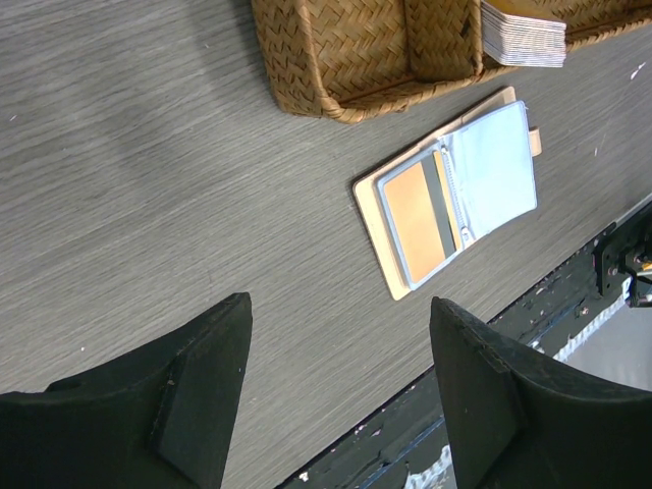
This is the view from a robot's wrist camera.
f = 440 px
**Question:** How far off is the surface at (103, 381) from whoever took this picture?
a. 7 cm
b. 13 cm
c. 4 cm
**Answer:** a.

**Question:** Which is the more faraway one, the surface at (488, 293) or the surface at (413, 231)?
a. the surface at (488, 293)
b. the surface at (413, 231)
**Answer:** a.

**Question:** Next, the distance between the surface at (13, 260) and the surface at (103, 381).
a. 18 cm
b. 11 cm
c. 6 cm
**Answer:** a.

**Question:** distance camera the surface at (515, 149)
a. 19 cm
b. 7 cm
c. 33 cm
d. 11 cm
**Answer:** c.

**Question:** The surface at (572, 364) to the surface at (515, 149), how far?
a. 32 cm
b. 70 cm
**Answer:** a.

**Question:** Camera distance of the surface at (13, 260)?
a. 43 cm
b. 21 cm
c. 89 cm
**Answer:** b.

**Question:** What's the depth to the surface at (73, 280)?
a. 40 cm
b. 23 cm
c. 13 cm
**Answer:** b.

